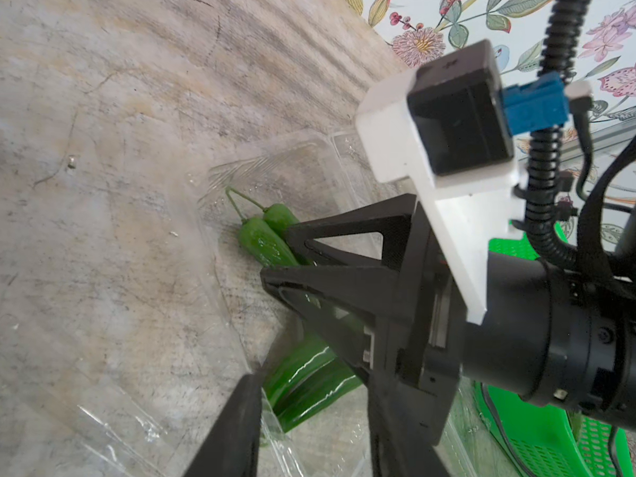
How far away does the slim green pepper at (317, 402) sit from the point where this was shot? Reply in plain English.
The camera depth at the slim green pepper at (317, 402) is 19.2 centimeters.
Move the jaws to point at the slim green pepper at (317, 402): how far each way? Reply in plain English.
Getting the TCP in line with the slim green pepper at (317, 402) takes 0.0 centimeters left and 9.3 centimeters down.
